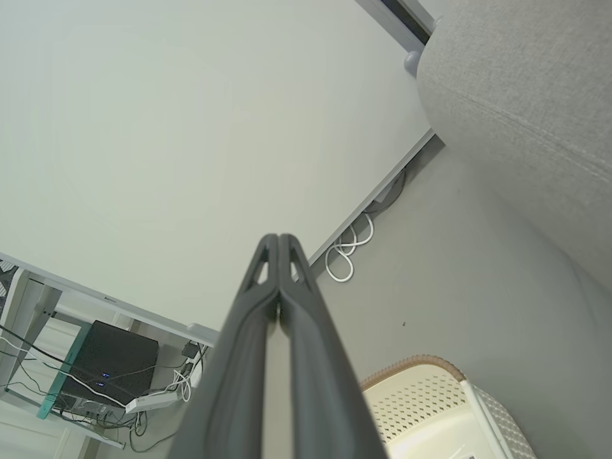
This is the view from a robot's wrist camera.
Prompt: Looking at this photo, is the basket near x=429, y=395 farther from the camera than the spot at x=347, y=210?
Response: no

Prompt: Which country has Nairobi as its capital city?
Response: Nairobi is the capital city of Kenya.

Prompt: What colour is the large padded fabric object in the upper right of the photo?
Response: Grey

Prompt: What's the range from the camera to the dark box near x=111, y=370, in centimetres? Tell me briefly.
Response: The camera sees the dark box near x=111, y=370 at a depth of 173.0 cm.

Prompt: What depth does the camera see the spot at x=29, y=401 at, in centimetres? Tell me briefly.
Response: The camera sees the spot at x=29, y=401 at a depth of 142.2 cm.

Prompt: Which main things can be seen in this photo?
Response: Gripper fingers, white panel, padded fabric object, basket, cables, black box

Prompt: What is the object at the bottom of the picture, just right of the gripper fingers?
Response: A woven-look basket

